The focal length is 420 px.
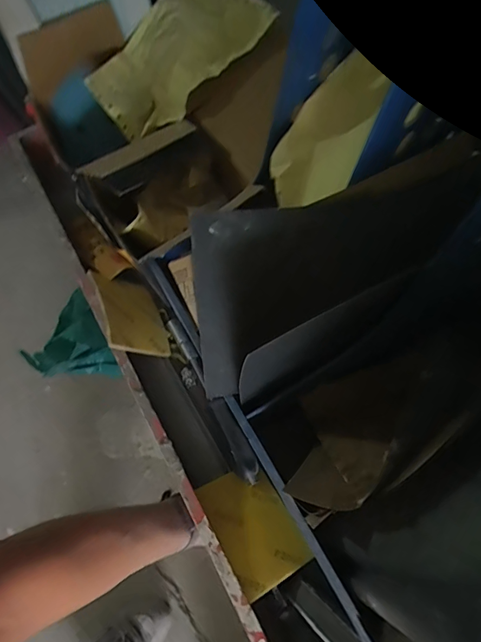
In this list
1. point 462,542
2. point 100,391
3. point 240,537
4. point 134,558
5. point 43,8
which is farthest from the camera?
point 100,391

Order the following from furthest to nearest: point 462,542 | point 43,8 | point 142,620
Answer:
point 142,620
point 43,8
point 462,542

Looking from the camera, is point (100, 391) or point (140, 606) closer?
point (140, 606)

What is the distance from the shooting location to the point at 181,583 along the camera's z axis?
0.921 m

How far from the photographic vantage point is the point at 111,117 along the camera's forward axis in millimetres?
456

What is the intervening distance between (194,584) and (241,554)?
2.278 feet

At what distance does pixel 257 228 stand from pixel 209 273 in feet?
0.143

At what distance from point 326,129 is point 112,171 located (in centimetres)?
19.6

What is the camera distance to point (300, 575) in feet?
1.162

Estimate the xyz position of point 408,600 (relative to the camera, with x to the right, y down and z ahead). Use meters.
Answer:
(0.092, 0.153, 0.225)

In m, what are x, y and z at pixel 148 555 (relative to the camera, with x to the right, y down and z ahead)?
(-0.093, 0.235, 0.420)

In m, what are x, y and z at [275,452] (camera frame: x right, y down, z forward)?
(0.035, 0.129, 0.407)

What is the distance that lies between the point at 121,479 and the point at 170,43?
96.1cm

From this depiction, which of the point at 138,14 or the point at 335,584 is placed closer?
the point at 335,584

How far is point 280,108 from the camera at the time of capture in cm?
32.3

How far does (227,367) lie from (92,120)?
38.5 cm

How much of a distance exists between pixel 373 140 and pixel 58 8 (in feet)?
1.446

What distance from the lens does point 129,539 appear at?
0.389m

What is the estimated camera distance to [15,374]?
121.5 cm

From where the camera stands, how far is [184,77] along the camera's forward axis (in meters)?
0.432

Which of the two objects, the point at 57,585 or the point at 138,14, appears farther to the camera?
the point at 138,14

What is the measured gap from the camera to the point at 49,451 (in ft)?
4.600

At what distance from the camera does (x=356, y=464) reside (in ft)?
0.925
